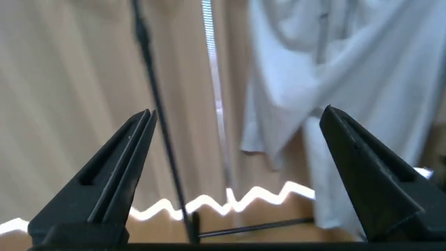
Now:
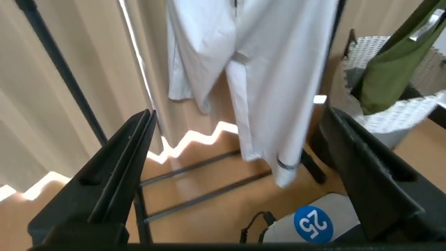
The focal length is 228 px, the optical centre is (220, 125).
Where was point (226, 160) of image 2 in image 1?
[295, 226]
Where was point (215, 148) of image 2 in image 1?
[283, 210]
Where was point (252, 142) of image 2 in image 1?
[330, 206]
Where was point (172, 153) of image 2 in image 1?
[235, 206]
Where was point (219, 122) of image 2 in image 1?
[288, 181]
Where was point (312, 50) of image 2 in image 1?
[410, 105]
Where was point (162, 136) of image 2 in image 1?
[229, 187]
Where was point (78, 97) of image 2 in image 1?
[167, 137]
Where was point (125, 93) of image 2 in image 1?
[202, 141]
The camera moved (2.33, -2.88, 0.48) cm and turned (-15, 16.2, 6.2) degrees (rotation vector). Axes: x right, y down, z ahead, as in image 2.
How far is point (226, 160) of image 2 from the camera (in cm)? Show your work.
Same point in image 1: (295, 226)
Lens distortion: small
Corrected for the turn = (295, 226) rotated by (15, -16.2, -6.2) degrees = (231, 153)
Parallax in y = 153 - 160 = -7 px, too small to triangulate
Estimated depth ≈ 104.9 cm
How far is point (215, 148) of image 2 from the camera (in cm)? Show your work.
Same point in image 1: (283, 210)
Lens distortion: small
Corrected for the turn = (283, 210) rotated by (15, -16.2, -6.2) degrees = (220, 141)
Parallax in y = 141 - 148 = -7 px, too small to triangulate
Estimated depth ≈ 109.5 cm
